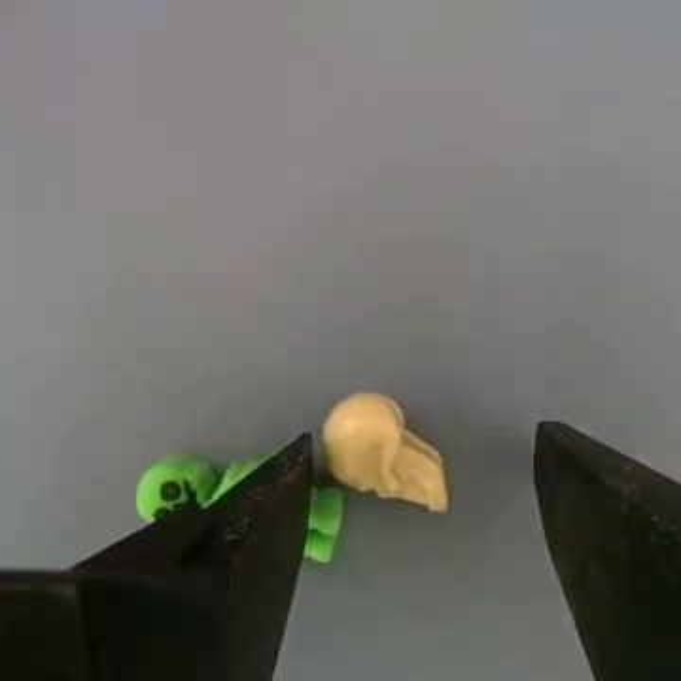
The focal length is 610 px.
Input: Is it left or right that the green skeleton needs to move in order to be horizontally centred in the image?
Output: Right
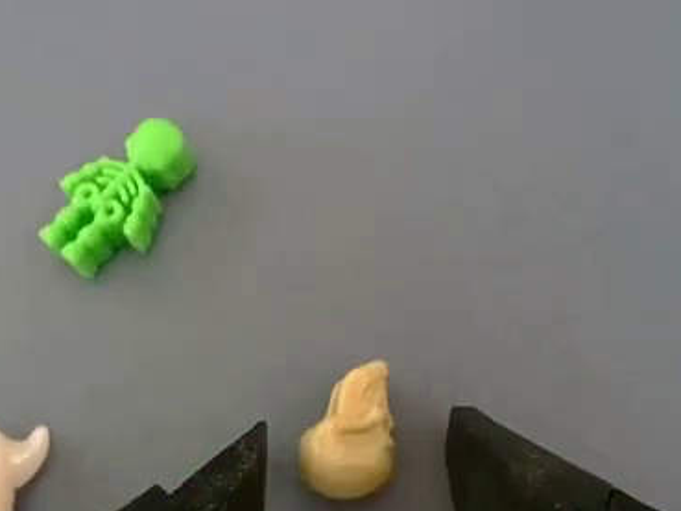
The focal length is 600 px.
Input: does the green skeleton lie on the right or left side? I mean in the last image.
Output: Left
